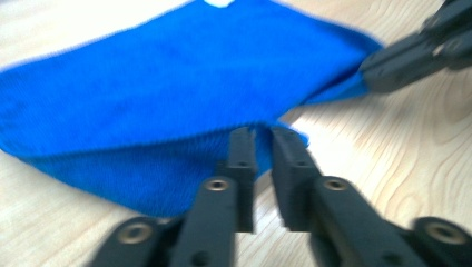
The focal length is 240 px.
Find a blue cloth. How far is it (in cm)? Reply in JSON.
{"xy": [124, 109], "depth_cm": 18.7}
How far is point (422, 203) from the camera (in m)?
0.15
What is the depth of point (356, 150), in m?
0.17
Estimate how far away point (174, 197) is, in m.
0.13
